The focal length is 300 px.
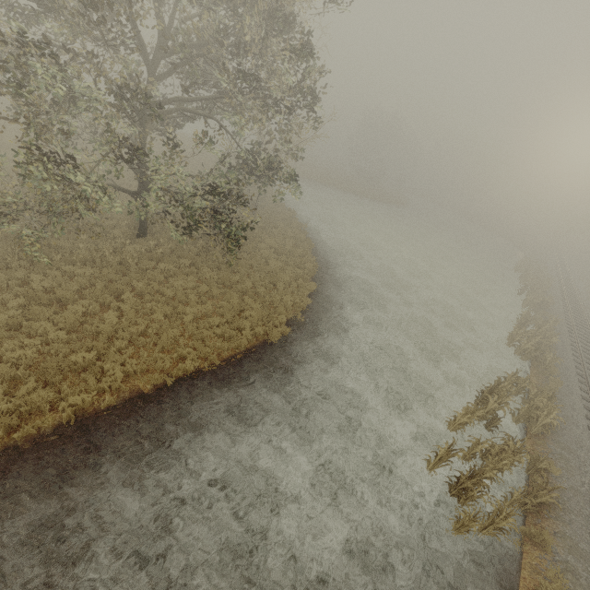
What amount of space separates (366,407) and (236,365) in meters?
5.50

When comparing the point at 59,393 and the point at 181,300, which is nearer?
the point at 59,393

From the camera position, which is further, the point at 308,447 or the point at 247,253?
the point at 247,253

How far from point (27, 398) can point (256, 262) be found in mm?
12305

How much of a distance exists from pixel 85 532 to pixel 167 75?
15.6m

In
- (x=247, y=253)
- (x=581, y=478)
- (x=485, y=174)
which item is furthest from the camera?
(x=485, y=174)

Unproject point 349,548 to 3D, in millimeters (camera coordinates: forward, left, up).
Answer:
(7824, -1455, -6712)

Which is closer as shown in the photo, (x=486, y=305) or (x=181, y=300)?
(x=181, y=300)

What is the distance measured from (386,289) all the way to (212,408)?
16.1 m

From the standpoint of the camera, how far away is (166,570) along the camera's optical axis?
6391mm

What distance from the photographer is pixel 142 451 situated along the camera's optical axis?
8.03 meters

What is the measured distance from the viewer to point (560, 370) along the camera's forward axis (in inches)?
735

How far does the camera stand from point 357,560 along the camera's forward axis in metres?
7.63

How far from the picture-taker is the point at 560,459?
1209 centimetres

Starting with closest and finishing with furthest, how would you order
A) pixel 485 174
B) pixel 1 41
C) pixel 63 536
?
pixel 63 536
pixel 1 41
pixel 485 174

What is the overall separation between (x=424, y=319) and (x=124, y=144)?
19.3 m

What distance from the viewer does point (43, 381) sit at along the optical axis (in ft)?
28.0

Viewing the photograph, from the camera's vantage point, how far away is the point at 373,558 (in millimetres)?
7797

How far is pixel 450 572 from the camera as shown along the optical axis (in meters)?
8.07

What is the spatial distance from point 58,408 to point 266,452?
590 centimetres

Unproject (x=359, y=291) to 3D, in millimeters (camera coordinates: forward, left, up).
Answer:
(20078, -4423, 220)
